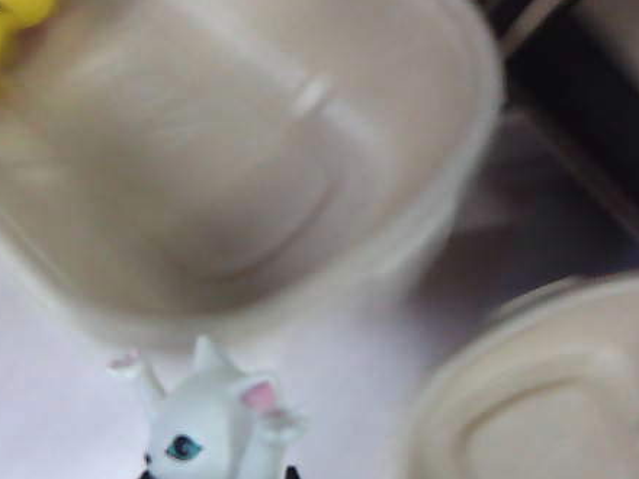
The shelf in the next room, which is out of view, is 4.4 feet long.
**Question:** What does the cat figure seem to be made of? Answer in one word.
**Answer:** Plastic

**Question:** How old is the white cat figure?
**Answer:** Can't tell from the photo

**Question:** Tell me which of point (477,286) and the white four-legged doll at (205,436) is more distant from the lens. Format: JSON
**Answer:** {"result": "point (477,286)"}

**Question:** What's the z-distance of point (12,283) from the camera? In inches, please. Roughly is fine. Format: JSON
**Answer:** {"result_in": 8}

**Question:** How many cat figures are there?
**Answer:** Just one

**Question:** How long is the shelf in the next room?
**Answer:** 4.4 feet

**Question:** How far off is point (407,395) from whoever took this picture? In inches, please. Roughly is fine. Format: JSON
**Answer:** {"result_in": 8}

